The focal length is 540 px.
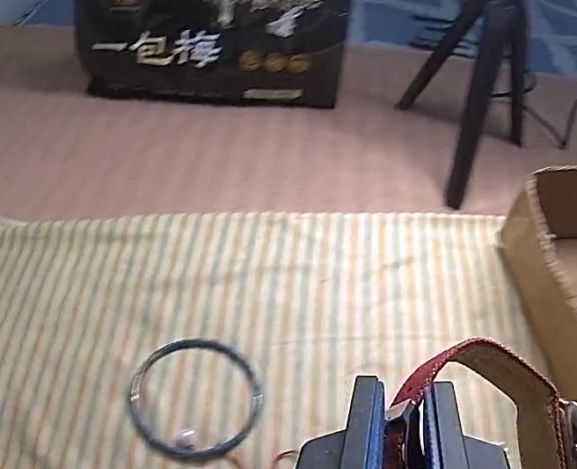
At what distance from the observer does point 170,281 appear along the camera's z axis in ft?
1.07

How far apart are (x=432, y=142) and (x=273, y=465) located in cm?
30.8

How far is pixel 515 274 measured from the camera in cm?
32.7

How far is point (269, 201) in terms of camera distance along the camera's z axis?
38.3 centimetres

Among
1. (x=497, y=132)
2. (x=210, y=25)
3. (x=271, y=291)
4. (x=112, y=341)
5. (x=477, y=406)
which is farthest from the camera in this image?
(x=497, y=132)

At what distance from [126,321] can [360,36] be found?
445 millimetres

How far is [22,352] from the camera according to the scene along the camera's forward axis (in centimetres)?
28.4

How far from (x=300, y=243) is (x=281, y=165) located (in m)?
0.08

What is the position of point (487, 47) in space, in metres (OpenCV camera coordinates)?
(0.136, -0.135, 0.350)

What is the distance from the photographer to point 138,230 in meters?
0.35

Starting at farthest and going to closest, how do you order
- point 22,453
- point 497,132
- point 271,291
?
point 497,132
point 271,291
point 22,453

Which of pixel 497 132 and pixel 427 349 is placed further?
pixel 497 132

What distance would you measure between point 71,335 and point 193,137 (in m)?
0.20

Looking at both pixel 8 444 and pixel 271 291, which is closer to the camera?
pixel 8 444

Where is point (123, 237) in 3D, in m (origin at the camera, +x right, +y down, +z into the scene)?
(-0.109, 0.001, 0.345)

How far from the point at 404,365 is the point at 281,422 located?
0.08 metres

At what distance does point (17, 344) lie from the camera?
0.942 feet

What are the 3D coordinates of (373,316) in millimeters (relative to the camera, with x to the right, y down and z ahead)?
(50, 48, 315)

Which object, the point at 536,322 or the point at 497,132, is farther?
the point at 497,132

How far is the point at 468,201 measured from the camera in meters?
0.40

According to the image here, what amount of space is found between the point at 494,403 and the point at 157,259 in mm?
220

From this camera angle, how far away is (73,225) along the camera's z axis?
1.141 ft

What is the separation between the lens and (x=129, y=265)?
13.06 inches
